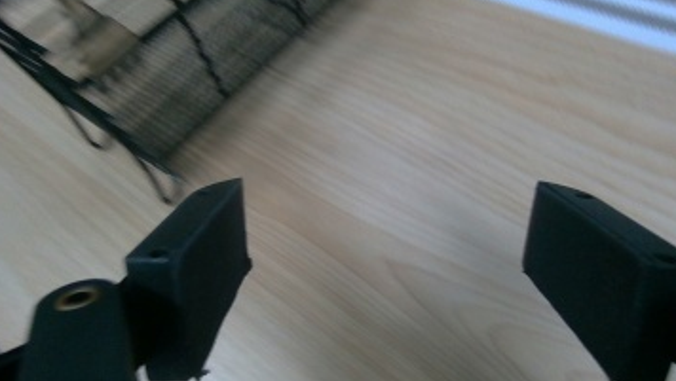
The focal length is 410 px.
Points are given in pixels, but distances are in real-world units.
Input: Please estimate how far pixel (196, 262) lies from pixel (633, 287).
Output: roughly 0.074 m
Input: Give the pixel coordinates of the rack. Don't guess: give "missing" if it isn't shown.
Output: (179, 46)
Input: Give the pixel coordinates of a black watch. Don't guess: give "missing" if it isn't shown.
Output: missing
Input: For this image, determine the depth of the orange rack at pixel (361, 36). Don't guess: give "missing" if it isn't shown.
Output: missing
